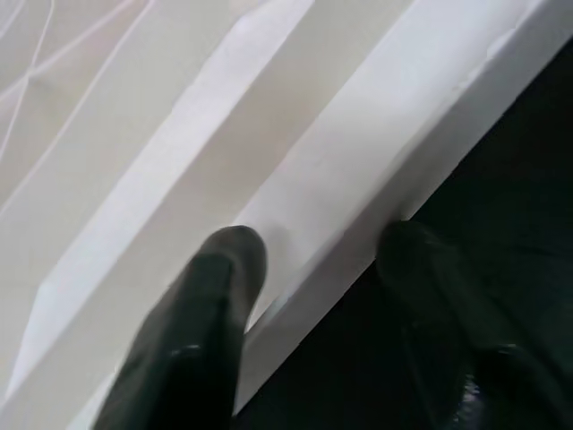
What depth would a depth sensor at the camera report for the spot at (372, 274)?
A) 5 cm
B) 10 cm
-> B
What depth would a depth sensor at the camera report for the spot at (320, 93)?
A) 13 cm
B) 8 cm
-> A
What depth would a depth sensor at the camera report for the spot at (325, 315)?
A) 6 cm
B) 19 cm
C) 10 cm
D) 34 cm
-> C
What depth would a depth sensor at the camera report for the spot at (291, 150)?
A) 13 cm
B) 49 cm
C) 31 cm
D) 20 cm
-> A
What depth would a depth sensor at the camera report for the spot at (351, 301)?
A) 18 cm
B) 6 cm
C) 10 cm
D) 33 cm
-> C
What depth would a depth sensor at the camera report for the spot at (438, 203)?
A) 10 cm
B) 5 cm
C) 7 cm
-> A
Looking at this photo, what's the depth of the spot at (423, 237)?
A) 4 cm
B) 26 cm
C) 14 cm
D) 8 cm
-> D
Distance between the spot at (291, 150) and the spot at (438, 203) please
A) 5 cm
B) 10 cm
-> A
